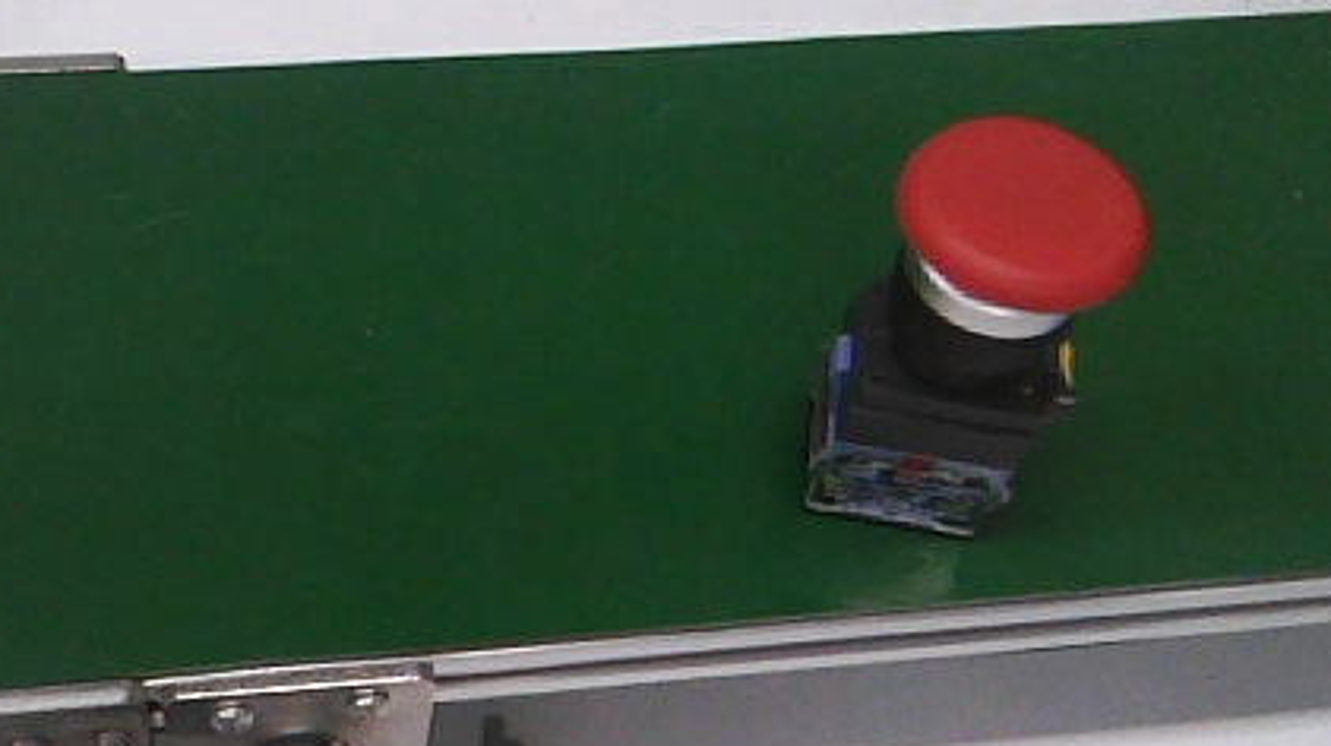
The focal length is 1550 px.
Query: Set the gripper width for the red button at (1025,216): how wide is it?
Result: 0.038 metres
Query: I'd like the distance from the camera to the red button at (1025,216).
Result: 0.239 metres
